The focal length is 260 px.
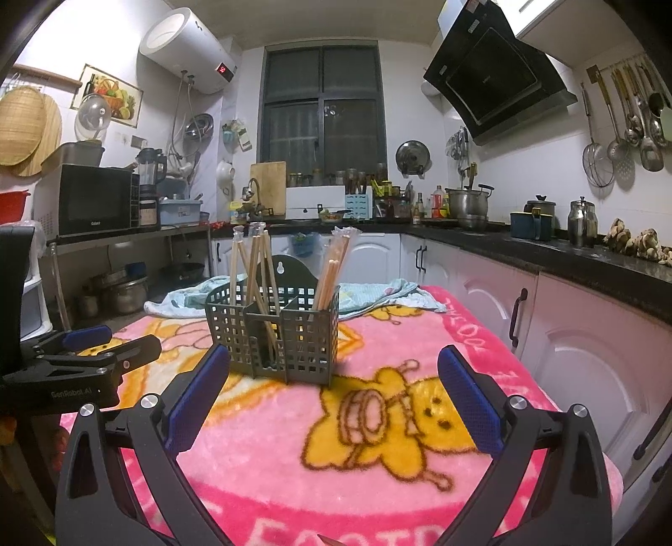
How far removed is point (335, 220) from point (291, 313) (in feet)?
5.411

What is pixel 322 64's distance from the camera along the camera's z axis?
1.912 m

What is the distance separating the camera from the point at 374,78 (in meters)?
1.906

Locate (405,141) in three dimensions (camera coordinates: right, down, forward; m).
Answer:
(0.611, -1.144, 1.921)

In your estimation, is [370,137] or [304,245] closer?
[304,245]

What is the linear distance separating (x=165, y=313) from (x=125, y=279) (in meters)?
0.655

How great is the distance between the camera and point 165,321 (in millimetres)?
503

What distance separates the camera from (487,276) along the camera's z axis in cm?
57.4

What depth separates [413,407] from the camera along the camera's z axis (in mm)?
265

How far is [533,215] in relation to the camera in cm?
52.1

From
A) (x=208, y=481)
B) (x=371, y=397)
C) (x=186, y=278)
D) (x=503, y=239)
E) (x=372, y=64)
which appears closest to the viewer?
(x=208, y=481)

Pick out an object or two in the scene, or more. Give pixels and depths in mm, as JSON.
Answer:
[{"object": "blanket", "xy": [378, 420], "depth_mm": 247}]

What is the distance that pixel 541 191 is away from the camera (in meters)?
0.853

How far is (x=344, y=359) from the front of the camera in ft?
1.247

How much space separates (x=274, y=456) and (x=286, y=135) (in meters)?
2.477

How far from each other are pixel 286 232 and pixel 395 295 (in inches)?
42.39

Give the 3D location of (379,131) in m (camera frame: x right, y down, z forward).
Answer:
(0.403, -1.274, 1.993)

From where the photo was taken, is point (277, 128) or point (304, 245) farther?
point (277, 128)
